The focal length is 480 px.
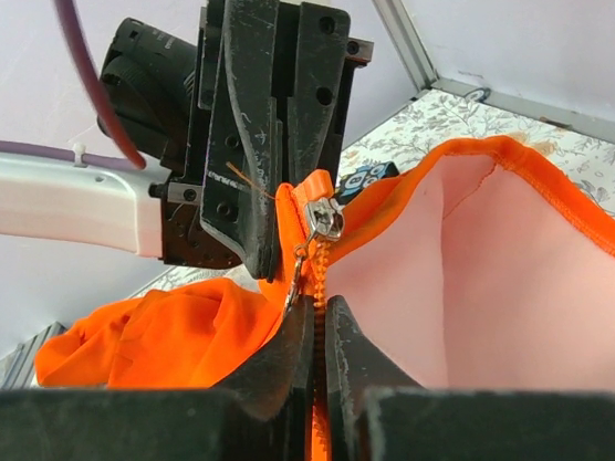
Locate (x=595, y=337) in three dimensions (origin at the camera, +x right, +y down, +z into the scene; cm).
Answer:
(16.5, 6.1, 26.4)

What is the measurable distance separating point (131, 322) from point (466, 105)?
0.46 m

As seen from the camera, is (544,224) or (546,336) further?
(544,224)

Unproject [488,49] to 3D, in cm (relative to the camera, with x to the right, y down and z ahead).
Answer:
(21.0, -21.1, 55.3)

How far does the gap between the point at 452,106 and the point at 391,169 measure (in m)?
0.14

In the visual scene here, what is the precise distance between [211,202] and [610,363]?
22.4cm

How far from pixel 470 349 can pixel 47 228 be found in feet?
0.96

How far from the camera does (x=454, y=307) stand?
337 mm

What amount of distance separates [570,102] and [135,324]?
50.3 centimetres

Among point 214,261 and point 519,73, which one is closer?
point 214,261

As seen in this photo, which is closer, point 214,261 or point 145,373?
point 214,261

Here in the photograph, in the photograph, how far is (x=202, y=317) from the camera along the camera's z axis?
1.535 ft

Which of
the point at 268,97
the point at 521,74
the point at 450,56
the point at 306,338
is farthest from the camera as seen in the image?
the point at 450,56

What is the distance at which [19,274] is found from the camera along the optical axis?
76.5 centimetres

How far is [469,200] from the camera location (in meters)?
0.39

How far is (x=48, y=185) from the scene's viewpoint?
1.017ft

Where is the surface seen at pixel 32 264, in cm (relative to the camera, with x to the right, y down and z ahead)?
(-43.3, 5.5, 76.2)

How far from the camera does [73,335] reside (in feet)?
2.05

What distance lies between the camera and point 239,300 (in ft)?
1.51

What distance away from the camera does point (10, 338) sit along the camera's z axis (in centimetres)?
80.7

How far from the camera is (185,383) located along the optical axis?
0.43 meters

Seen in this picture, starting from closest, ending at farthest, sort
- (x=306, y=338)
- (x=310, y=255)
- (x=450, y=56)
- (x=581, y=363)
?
1. (x=306, y=338)
2. (x=310, y=255)
3. (x=581, y=363)
4. (x=450, y=56)

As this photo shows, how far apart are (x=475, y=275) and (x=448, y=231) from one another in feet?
0.16
